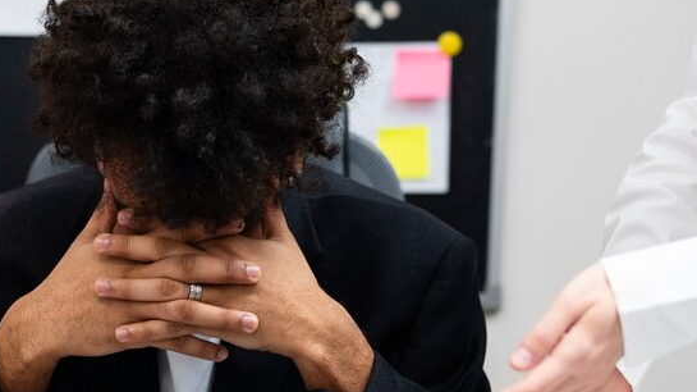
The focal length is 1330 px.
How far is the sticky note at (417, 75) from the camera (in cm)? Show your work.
Opposite edges: (391, 75), (450, 75)
Actual size: about 10.8 cm
Size in pixels = 450 - 391 = 59 px
Distance = focal length * actual size / size in pixels = 1330 * 10.8 / 59 = 243.5 cm
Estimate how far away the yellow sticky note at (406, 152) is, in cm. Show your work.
Opposite edges: (403, 126), (403, 180)
Actual size: about 9.8 cm
Size in pixels = 180 - 126 = 54 px
Distance = focal length * actual size / size in pixels = 1330 * 9.8 / 54 = 241.4 cm
